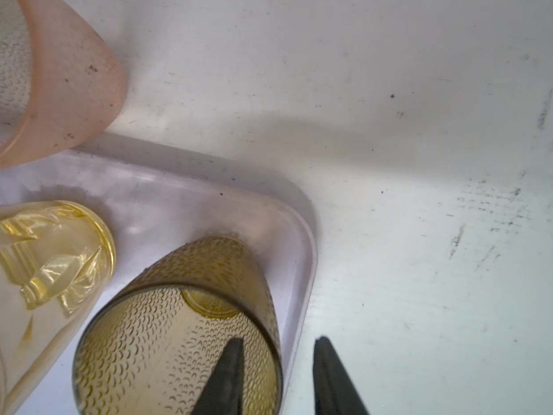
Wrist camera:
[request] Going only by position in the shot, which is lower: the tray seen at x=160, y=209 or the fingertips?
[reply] In the shot, the fingertips appear lower than the tray seen at x=160, y=209.
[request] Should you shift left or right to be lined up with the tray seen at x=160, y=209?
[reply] I'm going with left.
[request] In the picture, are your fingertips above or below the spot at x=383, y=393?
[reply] The fingertips appear above the spot at x=383, y=393 in the picture.
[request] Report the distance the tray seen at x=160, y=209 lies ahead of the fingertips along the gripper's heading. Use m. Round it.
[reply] Roughly 0.09 m.
